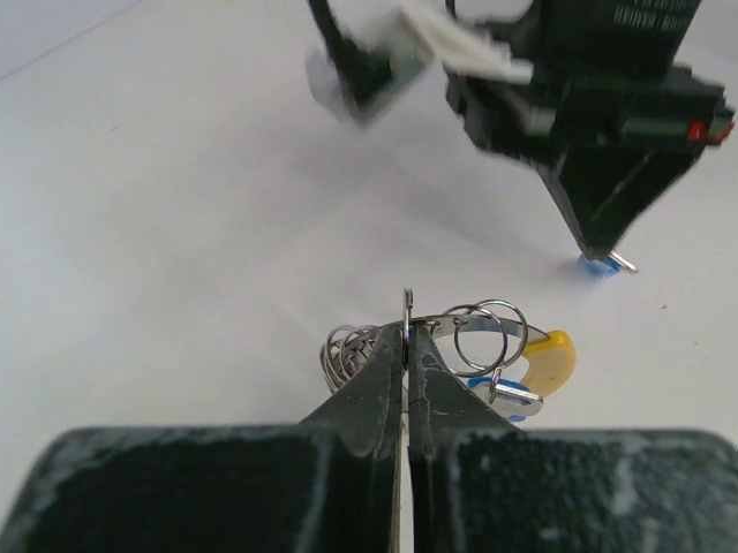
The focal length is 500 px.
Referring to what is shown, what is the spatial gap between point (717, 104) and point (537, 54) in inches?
2.76

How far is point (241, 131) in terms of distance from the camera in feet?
1.440

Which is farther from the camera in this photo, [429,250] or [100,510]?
[429,250]

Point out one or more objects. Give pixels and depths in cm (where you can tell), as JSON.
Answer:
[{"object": "blue-headed key", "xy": [506, 395], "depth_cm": 15.3}, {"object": "keyring", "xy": [480, 322]}]

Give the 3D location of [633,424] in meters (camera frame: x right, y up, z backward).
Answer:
(0.142, -0.079, -0.253)

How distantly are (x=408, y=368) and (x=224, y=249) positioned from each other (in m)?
0.287

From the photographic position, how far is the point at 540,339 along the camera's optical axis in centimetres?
15.6

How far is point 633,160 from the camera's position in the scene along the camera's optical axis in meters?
0.206

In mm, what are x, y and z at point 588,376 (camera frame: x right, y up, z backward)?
(124, -57, -271)

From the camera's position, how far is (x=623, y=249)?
1.013ft

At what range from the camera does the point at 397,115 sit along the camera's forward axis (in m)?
0.414

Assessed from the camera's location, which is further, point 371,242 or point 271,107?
point 271,107

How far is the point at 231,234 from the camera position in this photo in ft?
1.240

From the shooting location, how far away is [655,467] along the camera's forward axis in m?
0.030

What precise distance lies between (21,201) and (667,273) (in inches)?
19.72

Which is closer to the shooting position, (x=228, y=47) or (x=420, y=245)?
(x=420, y=245)

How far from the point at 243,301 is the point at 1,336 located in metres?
0.173

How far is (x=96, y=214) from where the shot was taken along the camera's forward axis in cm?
41.5
